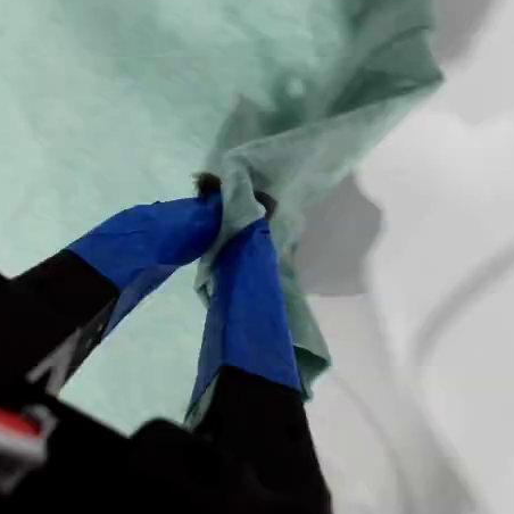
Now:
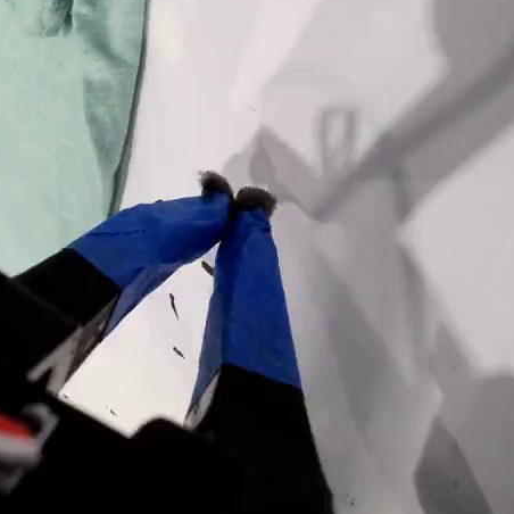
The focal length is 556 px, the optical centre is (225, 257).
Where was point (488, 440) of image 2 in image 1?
out of view
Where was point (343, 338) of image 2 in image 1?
out of view
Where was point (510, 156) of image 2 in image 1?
out of view
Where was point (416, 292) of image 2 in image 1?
out of view
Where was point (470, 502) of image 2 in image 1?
out of view
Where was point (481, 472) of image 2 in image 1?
out of view
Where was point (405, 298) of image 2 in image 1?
out of view
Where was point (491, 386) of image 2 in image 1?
out of view
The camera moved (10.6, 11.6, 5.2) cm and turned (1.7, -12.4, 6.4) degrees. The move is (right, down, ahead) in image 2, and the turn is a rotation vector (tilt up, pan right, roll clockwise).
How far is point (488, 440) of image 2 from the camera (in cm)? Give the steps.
In image 1: out of view, so can't triangulate
Estimated depth ~ 16.8 cm
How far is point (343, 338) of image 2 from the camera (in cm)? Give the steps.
In image 1: out of view, so can't triangulate
Estimated depth ~ 18.8 cm
